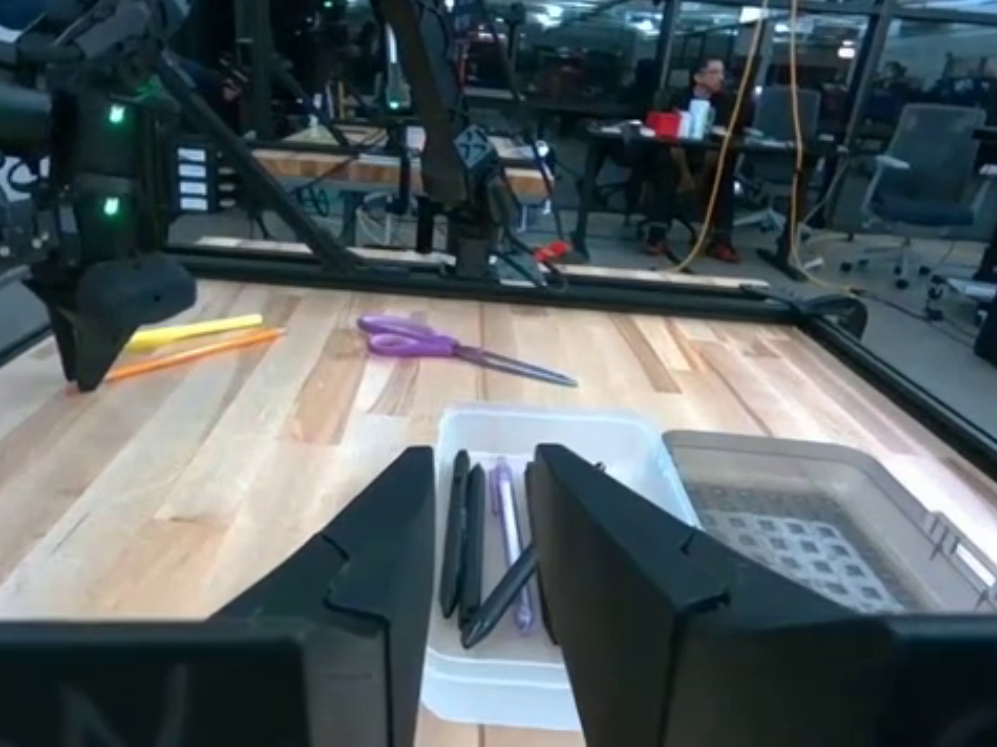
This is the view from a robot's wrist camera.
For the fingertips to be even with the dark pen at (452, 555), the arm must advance 19.9 cm.
